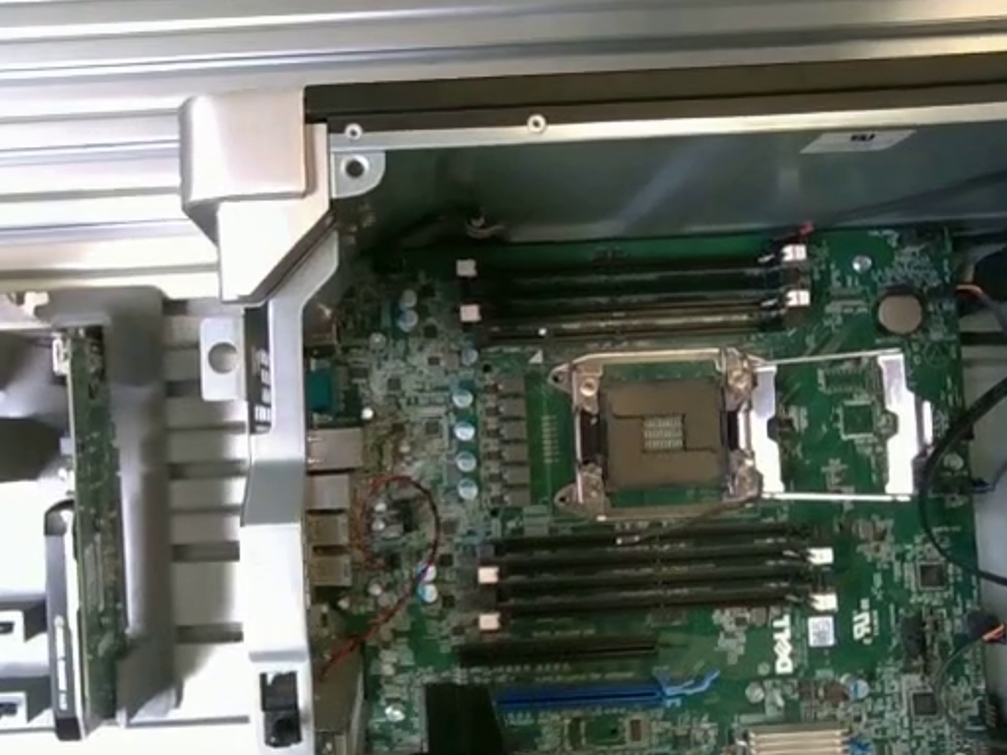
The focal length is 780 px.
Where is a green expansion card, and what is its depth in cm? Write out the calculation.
Pixel: (85, 563)
Endpoints: (78, 329), (90, 728)
Size in the image = √((90 - 78)² + (728 - 329)²) = 399 px
Real size ≈ 15.7 cm
Depth = focal length · real size / size in the image = 780 · 15.7 / 399 = 30.7 cm
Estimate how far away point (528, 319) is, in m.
0.359
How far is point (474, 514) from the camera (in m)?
0.359
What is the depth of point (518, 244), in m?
0.360
